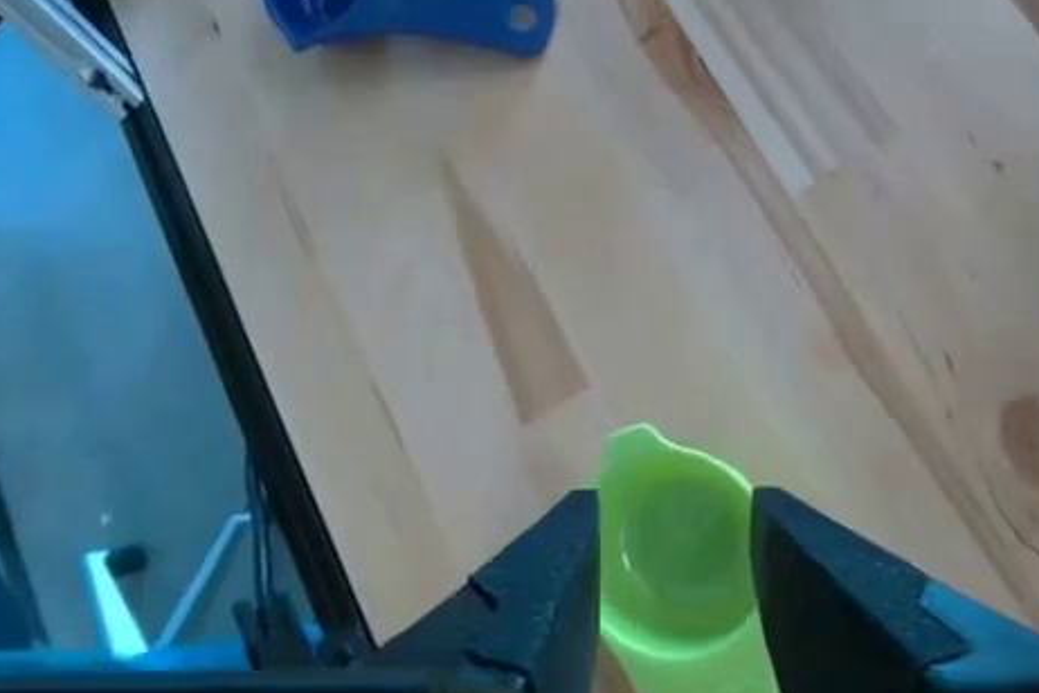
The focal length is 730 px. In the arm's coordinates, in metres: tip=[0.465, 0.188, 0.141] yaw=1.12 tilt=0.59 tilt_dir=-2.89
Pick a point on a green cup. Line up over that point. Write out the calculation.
Green cup: pixel (678, 590)
Going straight down, the gripper lands at: (817, 481)
Offset right in the picture ≈ -0.046 m
Offset up in the picture ≈ -0.037 m
Picture right, in the arm's axes = (cos(yaw), sin(yaw)) = (cos(1.12), sin(1.12)) = (0.436, 0.900)
Picture up, in the arm's axes = (-sin(yaw), cos(yaw)) = (-0.900, 0.436)
Move = offset right · picture right + offset up · picture up = -0.046 · (0.436, 0.900) + (-0.037) · (-0.900, 0.436) = (0.013, -0.058) m
New position = tip + move = (0.465, 0.188) + (0.013, -0.058) = (0.478, 0.130) m
Distance to move = √(0.013² + (-0.058)²) = 0.059 m
Lined up before the move (within 0.02 m)? 0.059 ≥ 0.02, so no
